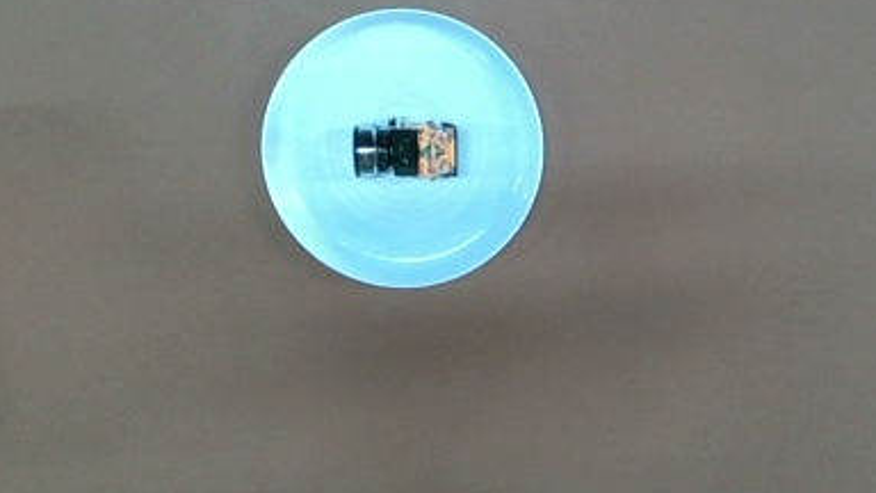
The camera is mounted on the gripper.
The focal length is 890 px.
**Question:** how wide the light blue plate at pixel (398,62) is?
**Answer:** 18.3 centimetres, roughly.

